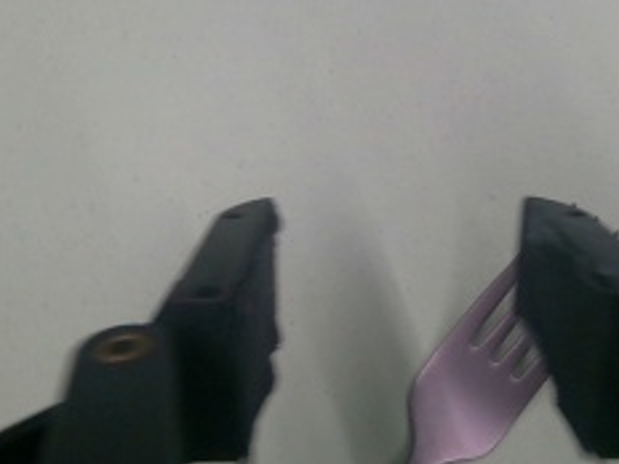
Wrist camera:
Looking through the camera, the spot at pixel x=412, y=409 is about 13.6 cm away.
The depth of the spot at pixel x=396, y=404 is 13.7 cm.
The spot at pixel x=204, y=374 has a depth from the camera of 7.4 cm.
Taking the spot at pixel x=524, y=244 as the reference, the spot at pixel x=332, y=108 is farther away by 6.2 cm.
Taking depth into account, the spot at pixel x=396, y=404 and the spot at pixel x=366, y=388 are 0.8 cm apart.
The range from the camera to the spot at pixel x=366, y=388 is 13.8 cm.
